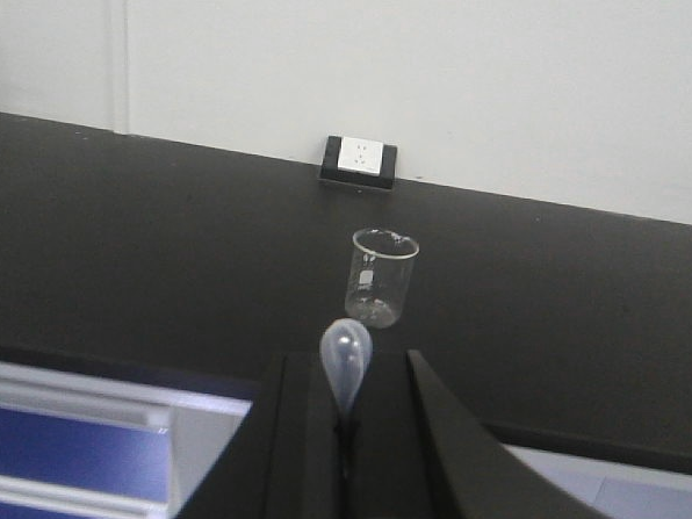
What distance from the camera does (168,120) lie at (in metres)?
1.20

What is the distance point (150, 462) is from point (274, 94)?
767 mm

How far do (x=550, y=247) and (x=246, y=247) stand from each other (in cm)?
52.2

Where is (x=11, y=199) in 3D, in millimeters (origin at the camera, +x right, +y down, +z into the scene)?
(-488, -89, 840)

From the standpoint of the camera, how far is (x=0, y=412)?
62.0 centimetres

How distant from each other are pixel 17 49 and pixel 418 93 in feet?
2.67

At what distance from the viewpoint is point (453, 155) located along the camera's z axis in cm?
119.2

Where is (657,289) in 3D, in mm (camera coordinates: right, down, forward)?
(479, 46, 893)

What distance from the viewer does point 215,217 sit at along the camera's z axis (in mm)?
889

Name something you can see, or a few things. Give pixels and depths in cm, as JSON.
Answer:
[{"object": "colourless dropper", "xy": [345, 353], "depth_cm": 11.5}]

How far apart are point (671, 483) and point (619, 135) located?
0.79m

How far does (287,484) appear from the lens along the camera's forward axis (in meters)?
0.08

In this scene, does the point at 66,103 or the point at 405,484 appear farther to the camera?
the point at 66,103

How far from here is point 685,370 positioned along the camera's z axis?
69.1 centimetres

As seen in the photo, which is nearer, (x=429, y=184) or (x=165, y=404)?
(x=165, y=404)

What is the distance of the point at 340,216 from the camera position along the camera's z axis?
3.188 feet

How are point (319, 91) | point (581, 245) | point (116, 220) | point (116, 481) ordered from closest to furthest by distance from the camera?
point (116, 481) < point (116, 220) < point (581, 245) < point (319, 91)

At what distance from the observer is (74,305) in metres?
0.63
